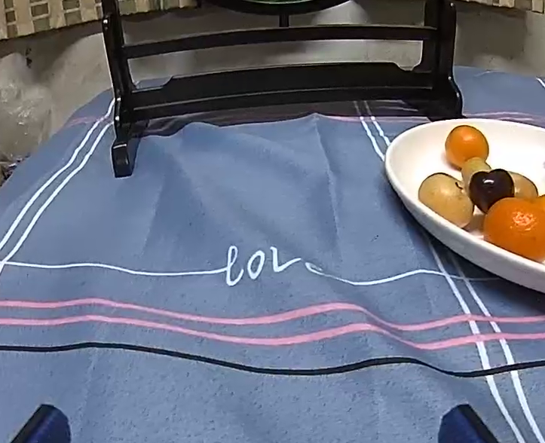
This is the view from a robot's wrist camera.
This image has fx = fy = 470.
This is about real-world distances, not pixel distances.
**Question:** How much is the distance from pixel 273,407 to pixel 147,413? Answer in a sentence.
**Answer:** The estimated distance from pixel 147,413 to pixel 273,407 is 0.057 m.

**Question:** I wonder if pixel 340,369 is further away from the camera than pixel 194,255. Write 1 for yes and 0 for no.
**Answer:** 0

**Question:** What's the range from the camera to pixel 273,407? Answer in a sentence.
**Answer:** Seen from the camera, pixel 273,407 lies at a depth of 0.193 m.

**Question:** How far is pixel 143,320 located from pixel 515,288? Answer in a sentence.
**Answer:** The actual distance between pixel 143,320 and pixel 515,288 is close to 0.219 m.

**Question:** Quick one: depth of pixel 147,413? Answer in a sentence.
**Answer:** Relative to the camera, pixel 147,413 sits at a depth of 0.188 m.

